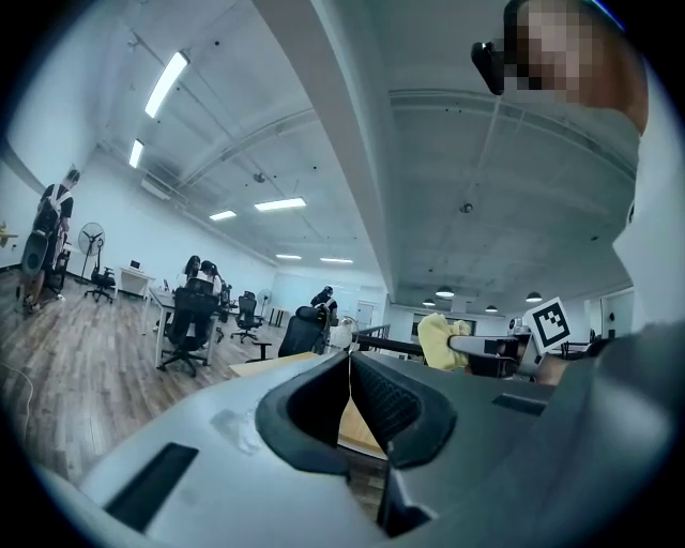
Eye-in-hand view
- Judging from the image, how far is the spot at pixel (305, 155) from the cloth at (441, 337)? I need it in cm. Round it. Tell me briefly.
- Around 333 centimeters, point to point.
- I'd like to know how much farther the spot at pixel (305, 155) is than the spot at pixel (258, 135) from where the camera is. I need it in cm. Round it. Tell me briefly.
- Just about 64 centimeters.
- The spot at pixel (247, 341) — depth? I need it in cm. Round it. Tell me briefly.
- About 326 centimeters from the camera.
